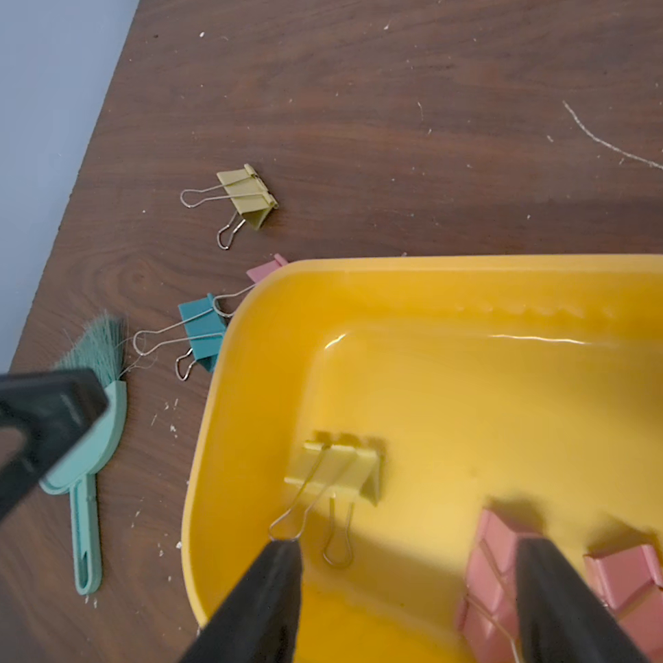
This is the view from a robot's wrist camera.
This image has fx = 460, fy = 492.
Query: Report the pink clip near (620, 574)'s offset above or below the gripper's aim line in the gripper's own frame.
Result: 7.9 centimeters down
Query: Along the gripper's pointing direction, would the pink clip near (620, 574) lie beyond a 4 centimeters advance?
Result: Yes
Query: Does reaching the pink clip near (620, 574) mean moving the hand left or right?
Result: Right
